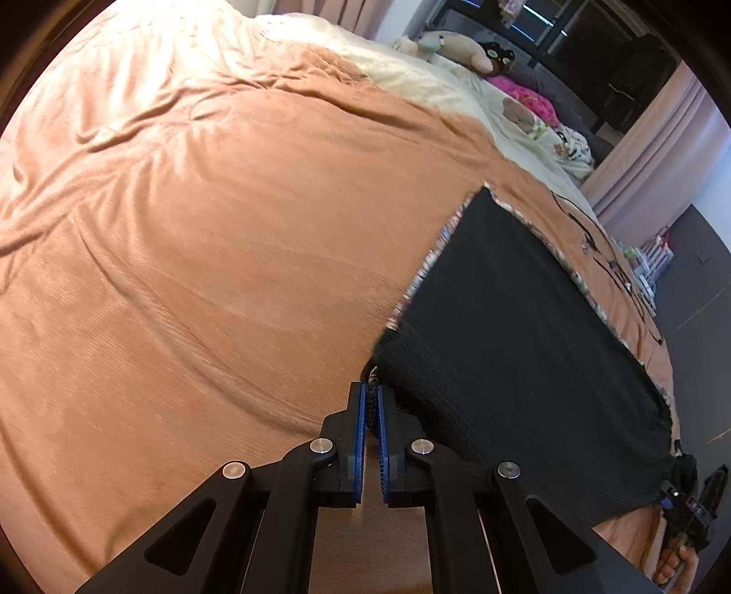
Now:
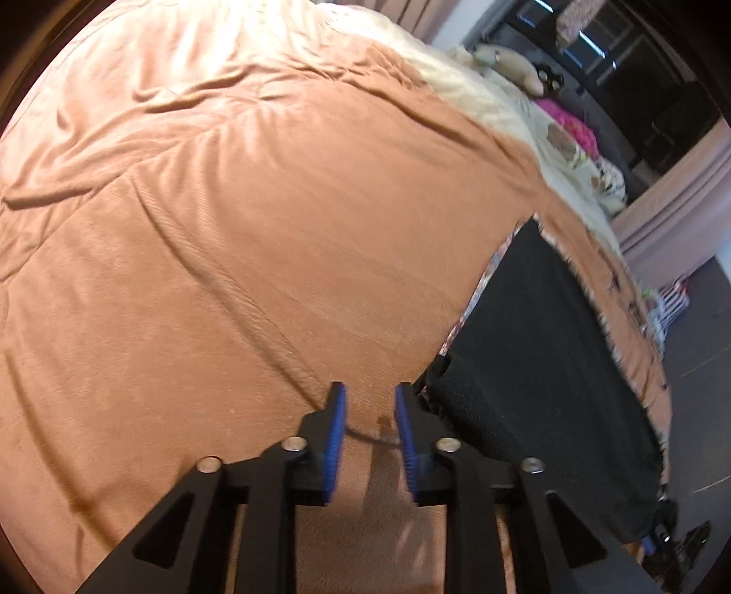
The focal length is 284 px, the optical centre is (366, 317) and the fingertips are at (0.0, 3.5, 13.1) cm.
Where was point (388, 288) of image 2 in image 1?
[310, 277]
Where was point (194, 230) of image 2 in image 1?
[124, 254]
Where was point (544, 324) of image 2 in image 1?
[506, 291]
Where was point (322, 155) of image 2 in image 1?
[249, 162]
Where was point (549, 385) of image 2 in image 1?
[519, 354]
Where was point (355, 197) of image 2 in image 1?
[281, 195]
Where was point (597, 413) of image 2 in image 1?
[586, 377]
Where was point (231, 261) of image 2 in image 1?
[155, 276]
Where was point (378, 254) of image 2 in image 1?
[303, 247]
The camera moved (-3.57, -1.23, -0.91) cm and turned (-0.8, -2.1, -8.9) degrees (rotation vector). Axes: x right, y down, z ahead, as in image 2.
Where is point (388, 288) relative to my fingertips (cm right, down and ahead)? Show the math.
Same point in image 1: (310, 277)
Lens distortion: small
Corrected for the turn = (310, 277) rotated by (0.8, 2.1, 8.9) degrees = (328, 266)
Shift in x = 328 - 388 = -60 px
Pixels from centre = 328 - 366 = -38 px
Depth = (focal length * move right - pixels from centre * move ahead) / shift = (284 * (-3.57) - (-38) * (-0.91)) / (-60) = (-1013.88 - 34.58) / (-60) = -1048.46 / (-60) = 17.5 cm
Right of the camera = (x - centre x) * depth / focal length = (388 - 366) * 17.5 / 284 = 1.4 cm
Down from the camera = (y - centre y) * depth / focal length = (288 - 317) * 17.5 / 284 = -1.8 cm
From the fingertips = (right, down, depth) - fingertips = (1.4, -1.8, 17.5) - (0.0, 3.5, 13.1) = (1.4, -5.3, 4.4) cm
Between the fingers? no
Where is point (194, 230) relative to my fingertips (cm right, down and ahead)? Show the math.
Same point in image 1: (124, 254)
Lens distortion: too large to triangulate
Estimated depth ≈ 13.7 cm
Right of the camera ≈ -10.0 cm
Down from the camera ≈ -5.1 cm
From the fingertips = (right, down, depth) - fingertips = (-10.0, -5.1, 13.7) - (0.0, 3.5, 13.1) = (-10.0, -8.6, 0.6) cm
Between the fingers? no
